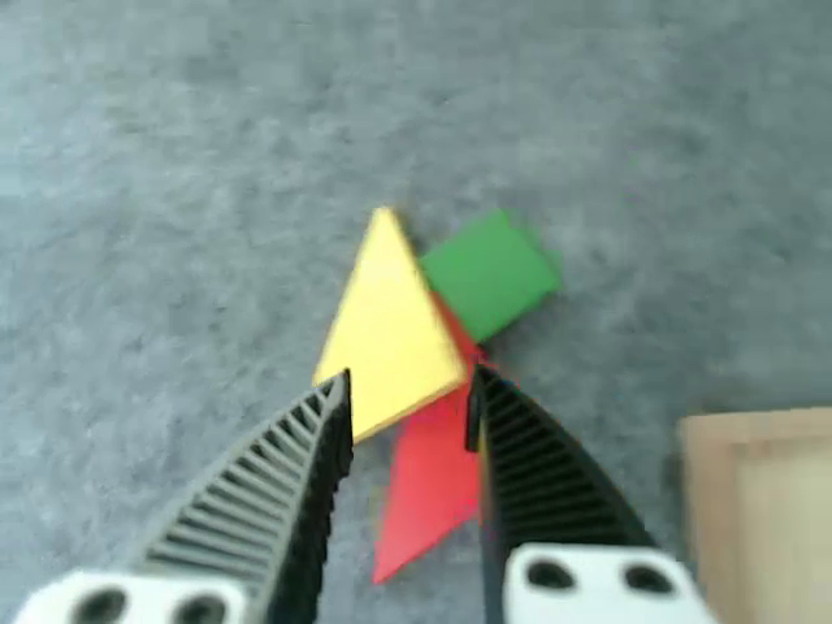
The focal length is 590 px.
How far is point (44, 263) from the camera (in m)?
0.227
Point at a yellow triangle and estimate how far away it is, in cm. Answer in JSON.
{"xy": [388, 326], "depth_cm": 18.9}
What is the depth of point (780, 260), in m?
0.192
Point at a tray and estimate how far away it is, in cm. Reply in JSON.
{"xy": [709, 494], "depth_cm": 18.1}
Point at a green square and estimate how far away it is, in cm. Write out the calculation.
Position in the image: (490, 273)
Edges: (446, 304), (536, 240)
Size in the image = √((536 - 446)² + (304 - 240)²) = 110 px
Actual size ≈ 3.7 cm
Distance from the camera = focal length × actual size / size in the image = 590 × 3.7 / 110 = 19.8 cm
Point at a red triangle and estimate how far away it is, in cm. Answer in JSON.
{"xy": [429, 475], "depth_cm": 18.5}
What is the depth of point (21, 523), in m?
0.209
